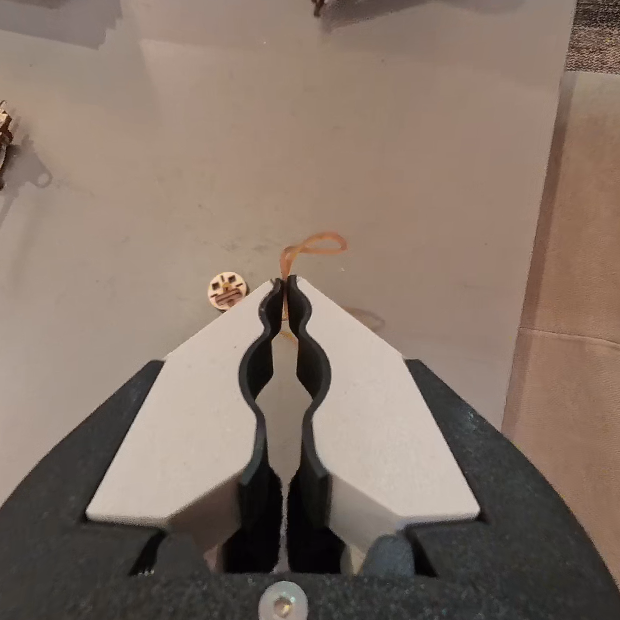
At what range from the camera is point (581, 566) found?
0.06 m

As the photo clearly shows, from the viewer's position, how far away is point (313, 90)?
245mm

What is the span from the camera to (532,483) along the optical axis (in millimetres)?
70

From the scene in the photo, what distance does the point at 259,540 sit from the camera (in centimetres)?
17.4

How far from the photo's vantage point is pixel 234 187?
0.23 metres

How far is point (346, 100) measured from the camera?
239 mm

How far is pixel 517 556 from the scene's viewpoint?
0.06 m

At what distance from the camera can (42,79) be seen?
0.28 m
